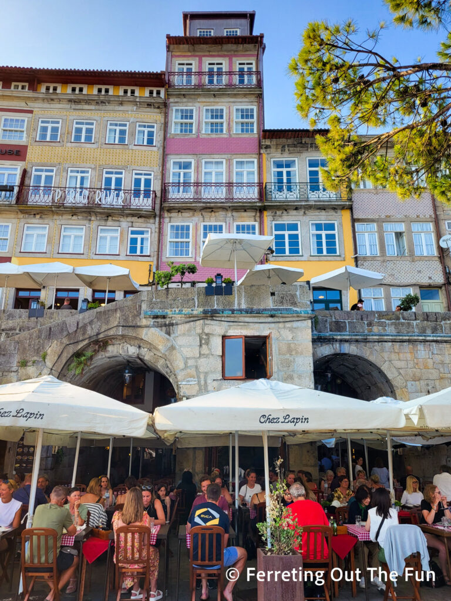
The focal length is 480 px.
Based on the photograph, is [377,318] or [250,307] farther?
[377,318]

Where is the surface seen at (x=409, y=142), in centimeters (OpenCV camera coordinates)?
(279, -240, 722)

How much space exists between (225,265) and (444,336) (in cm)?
627

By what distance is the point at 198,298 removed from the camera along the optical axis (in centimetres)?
1059

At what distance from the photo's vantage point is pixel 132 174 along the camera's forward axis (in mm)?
20875

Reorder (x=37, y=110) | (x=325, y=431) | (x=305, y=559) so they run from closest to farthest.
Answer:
1. (x=305, y=559)
2. (x=325, y=431)
3. (x=37, y=110)

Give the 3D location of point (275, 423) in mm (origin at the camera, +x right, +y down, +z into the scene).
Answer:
(589, 1442, 5570)

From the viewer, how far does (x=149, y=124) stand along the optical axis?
2170cm

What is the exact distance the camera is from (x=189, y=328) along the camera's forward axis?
1044 centimetres

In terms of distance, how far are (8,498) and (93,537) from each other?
1.38m

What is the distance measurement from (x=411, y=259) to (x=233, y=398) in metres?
16.1

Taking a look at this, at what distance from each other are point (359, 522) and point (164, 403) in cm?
1070

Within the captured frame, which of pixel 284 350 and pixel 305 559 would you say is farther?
pixel 284 350

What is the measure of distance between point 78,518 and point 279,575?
282 cm

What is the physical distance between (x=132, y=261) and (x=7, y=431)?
41.3ft

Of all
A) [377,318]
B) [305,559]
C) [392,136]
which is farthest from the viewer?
[377,318]

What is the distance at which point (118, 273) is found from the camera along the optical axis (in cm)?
1584

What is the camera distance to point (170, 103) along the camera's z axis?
2189cm

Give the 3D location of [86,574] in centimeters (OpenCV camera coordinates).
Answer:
(-185, 366, 634)

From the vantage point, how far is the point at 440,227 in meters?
20.2

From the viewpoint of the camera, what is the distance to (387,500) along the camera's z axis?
5.66 m

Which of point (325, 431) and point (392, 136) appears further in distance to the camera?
point (325, 431)

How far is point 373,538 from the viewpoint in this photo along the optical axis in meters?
5.62
